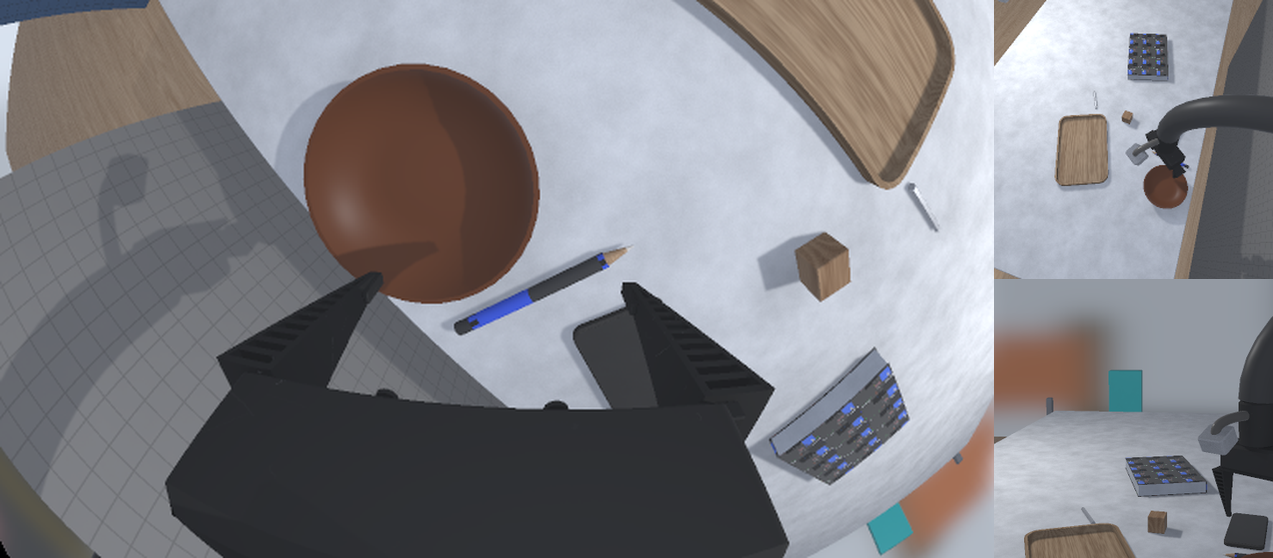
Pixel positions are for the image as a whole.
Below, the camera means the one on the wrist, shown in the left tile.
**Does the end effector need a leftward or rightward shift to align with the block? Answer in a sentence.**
Relative to the gripper, the block is on the right.

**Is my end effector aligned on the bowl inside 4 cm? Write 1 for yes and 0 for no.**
0

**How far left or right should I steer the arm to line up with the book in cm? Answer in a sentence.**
The side-to-side move that centers the gripper on the book is 36.6 cm right.

